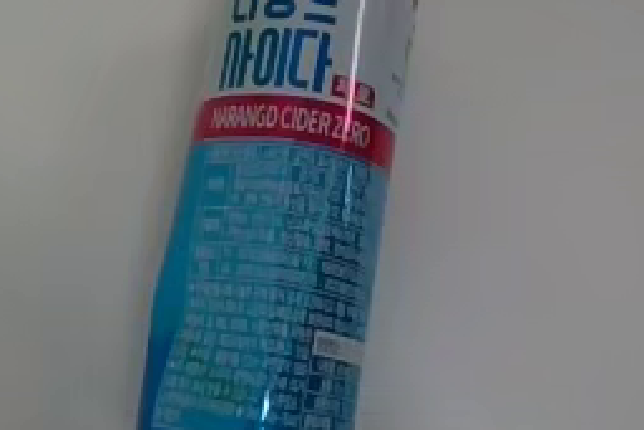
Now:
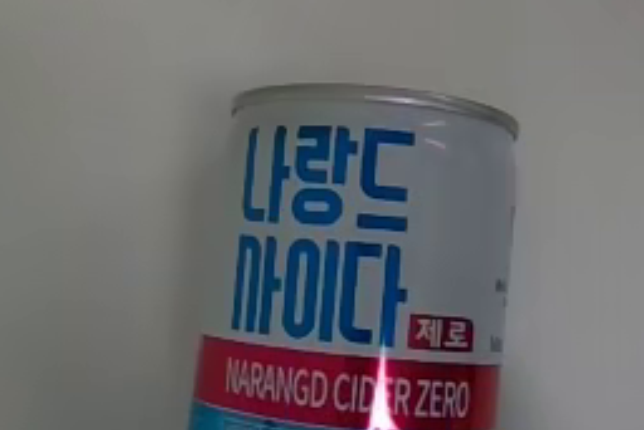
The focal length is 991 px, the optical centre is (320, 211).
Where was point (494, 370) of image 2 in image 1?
[389, 133]
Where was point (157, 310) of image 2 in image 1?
[165, 120]
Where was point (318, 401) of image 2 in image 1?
[270, 123]
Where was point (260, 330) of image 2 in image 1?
[237, 86]
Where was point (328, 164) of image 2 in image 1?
out of view
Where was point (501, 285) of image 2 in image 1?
[397, 80]
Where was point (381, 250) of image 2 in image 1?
[318, 34]
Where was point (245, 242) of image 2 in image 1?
[232, 36]
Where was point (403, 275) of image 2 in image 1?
[331, 50]
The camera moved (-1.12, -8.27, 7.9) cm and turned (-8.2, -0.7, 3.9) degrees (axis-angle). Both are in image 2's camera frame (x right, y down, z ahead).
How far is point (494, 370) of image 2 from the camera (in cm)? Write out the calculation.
Same point in image 1: (389, 133)
Lens distortion: small
Without the rotation = (389, 133) rotated by (8.2, 0.7, -3.9) degrees = (392, -17)
Disparity in y = -17 - 370 = -387 px
Pixels from centre = -17 - 211 = -228 px
Depth = (focal length · move down - pixels from centre · move ahead) / disparity = (991 · (-8.27) - (-228) · 7.9) / (-387) = (-8195.57 - (-1801.2)) / (-387) = -6394.37 / (-387) = 16.5 cm
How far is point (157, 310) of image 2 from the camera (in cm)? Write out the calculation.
Same point in image 1: (165, 120)
Lens distortion: small
Without the rotation = (165, 120) rotated by (8.2, 0.7, -3.9) degrees = (163, -15)
Disparity in y = -15 - 310 = -325 px
Pixels from centre = -15 - 211 = -226 px
Depth = (focal length · move down - pixels from centre · move ahead) / disparity = (991 · (-8.27) - (-226) · 7.9) / (-325) = (-8195.57 - (-1785.4)) / (-325) = -6410.17 / (-325) = 19.7 cm
